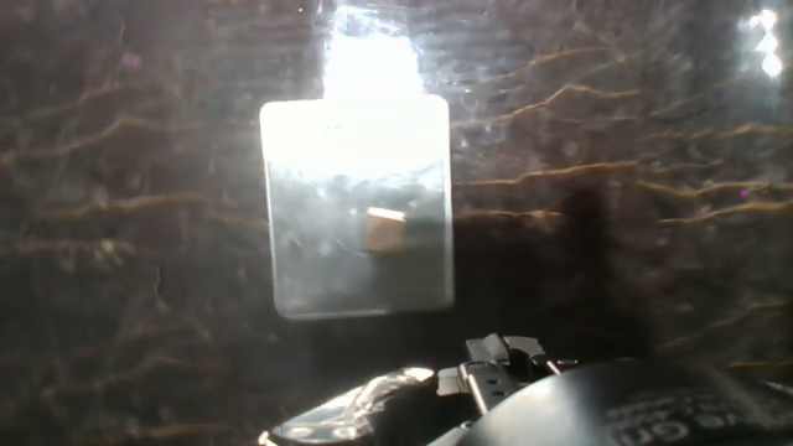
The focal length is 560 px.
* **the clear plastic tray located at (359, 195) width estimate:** 106 mm
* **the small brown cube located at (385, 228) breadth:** 21 mm
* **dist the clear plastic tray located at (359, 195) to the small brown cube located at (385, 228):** 25 mm
